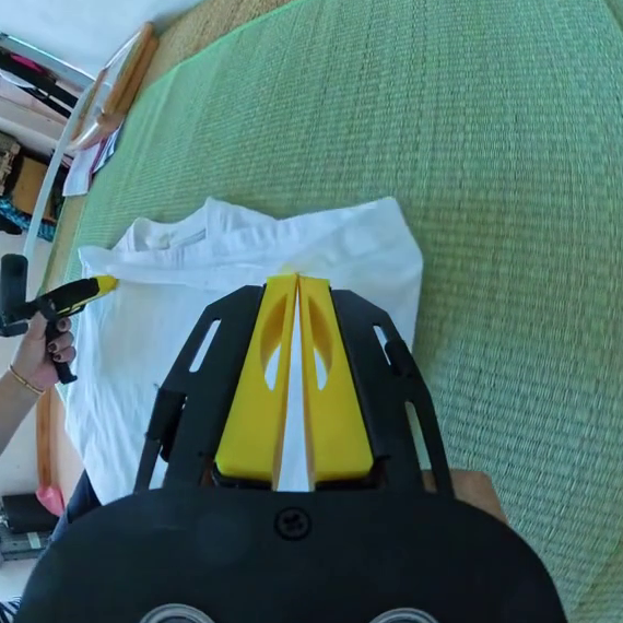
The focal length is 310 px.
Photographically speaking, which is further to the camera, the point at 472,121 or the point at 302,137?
the point at 302,137

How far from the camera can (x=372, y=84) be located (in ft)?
0.954

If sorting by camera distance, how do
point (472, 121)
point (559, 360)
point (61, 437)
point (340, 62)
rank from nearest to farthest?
point (559, 360) → point (472, 121) → point (340, 62) → point (61, 437)

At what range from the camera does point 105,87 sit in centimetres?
77.7

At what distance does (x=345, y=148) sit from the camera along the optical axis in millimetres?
303

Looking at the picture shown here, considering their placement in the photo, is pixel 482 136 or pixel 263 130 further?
pixel 263 130

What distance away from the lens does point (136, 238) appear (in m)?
0.519

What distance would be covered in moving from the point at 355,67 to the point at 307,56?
10.1cm

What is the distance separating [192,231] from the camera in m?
0.423

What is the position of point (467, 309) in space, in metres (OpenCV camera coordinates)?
(0.123, 0.000, 0.226)

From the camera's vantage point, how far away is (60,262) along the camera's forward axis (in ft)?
2.957

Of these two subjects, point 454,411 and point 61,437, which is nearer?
point 454,411

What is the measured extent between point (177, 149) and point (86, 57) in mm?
1137

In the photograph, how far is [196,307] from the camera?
15.34 inches

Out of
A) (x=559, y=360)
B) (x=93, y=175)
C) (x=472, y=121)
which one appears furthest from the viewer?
(x=93, y=175)

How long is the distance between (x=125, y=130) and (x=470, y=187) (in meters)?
0.969

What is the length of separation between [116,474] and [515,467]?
1.957 feet

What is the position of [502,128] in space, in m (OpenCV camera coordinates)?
(0.174, -0.159, 0.213)

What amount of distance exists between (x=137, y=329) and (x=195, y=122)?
400 millimetres

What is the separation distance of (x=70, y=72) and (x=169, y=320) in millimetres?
1566

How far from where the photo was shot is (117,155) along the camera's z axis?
28.53 inches

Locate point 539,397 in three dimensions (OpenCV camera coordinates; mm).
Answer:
(168, 66, 188)

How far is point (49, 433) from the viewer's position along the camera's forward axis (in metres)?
2.860
